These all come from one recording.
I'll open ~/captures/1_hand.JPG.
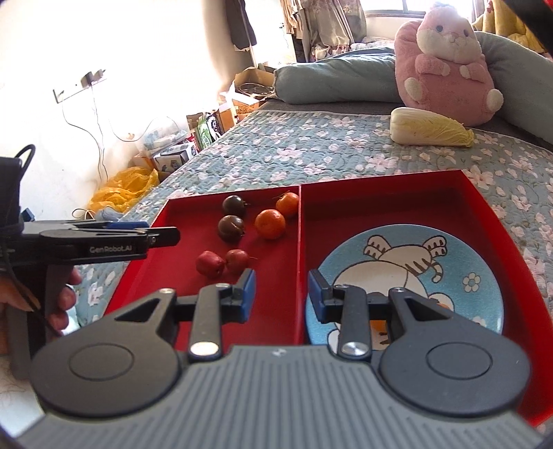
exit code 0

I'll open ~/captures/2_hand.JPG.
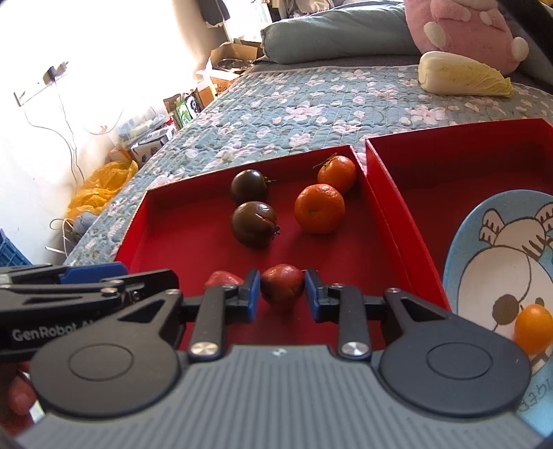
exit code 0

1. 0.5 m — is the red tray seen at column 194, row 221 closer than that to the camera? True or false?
true
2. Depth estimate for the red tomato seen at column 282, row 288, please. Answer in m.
0.131
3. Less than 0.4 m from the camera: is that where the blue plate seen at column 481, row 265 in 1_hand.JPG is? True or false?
true
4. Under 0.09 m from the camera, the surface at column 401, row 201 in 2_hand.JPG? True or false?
false
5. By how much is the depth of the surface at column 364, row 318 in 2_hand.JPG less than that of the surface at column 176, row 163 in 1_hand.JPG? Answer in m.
1.123
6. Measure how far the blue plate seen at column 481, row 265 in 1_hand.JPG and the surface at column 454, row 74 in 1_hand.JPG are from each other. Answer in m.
0.540
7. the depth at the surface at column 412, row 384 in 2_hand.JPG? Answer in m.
0.040
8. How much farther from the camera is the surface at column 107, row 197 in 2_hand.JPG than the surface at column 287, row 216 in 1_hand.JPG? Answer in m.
0.561
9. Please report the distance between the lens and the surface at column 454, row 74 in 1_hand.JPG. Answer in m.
0.475
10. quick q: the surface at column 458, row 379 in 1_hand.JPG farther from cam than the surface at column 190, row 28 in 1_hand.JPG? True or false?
false
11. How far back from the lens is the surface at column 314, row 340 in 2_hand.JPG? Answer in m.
0.154
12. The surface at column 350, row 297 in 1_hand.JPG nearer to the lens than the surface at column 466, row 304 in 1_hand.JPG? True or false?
true
